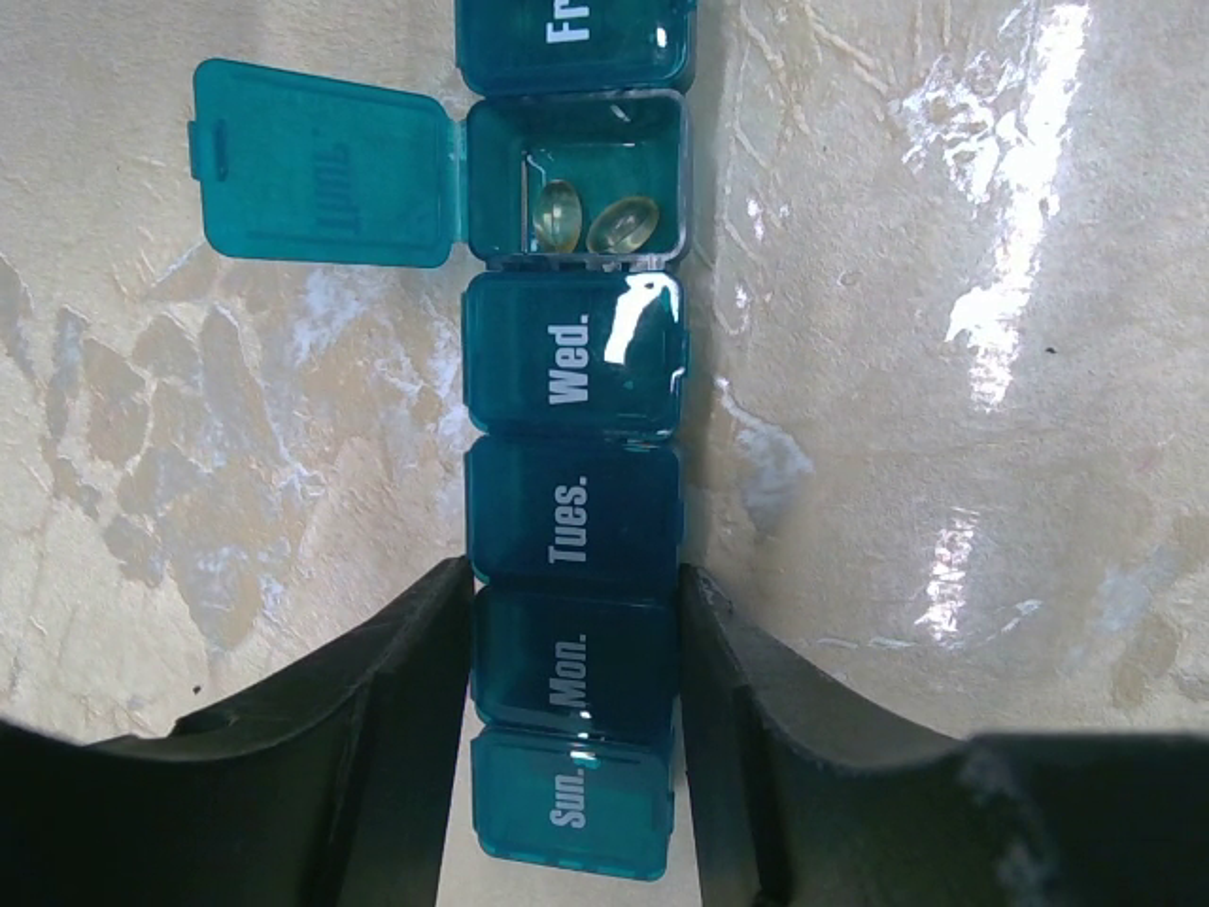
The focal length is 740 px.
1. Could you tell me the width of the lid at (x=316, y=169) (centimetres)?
I'd estimate 2.7 centimetres.
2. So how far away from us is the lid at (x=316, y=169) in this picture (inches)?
Somewhere near 4.5 inches.
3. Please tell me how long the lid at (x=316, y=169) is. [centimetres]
It's 4.1 centimetres long.
